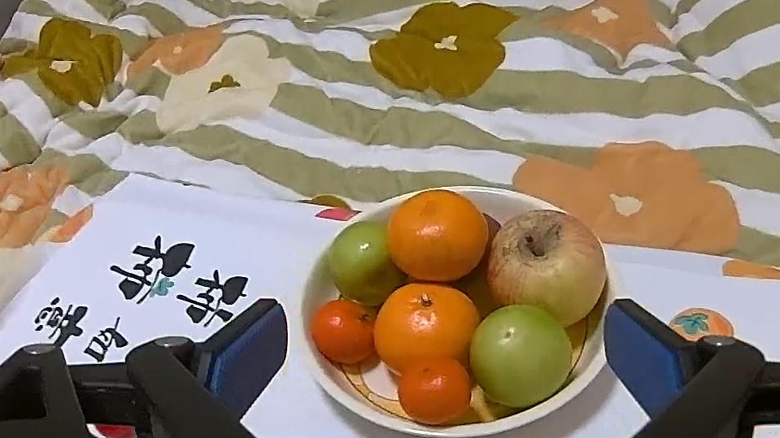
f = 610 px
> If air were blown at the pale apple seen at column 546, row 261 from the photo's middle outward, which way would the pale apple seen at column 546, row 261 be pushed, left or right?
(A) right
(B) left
A
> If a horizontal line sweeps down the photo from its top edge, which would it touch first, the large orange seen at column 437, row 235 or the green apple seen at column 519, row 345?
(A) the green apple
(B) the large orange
B
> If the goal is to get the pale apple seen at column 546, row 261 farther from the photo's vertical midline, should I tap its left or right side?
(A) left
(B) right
A
